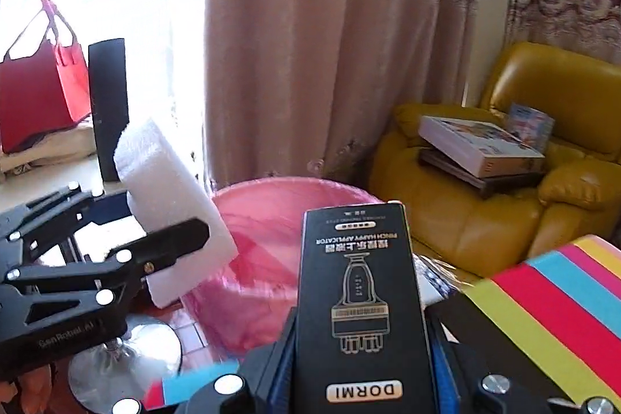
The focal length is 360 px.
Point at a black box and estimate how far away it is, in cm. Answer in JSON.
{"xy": [363, 368], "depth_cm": 9.3}
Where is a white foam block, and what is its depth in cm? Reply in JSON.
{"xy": [164, 193], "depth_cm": 15.6}
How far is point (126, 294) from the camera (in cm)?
12.3
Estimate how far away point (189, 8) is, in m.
0.83
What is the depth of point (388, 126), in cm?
145.9
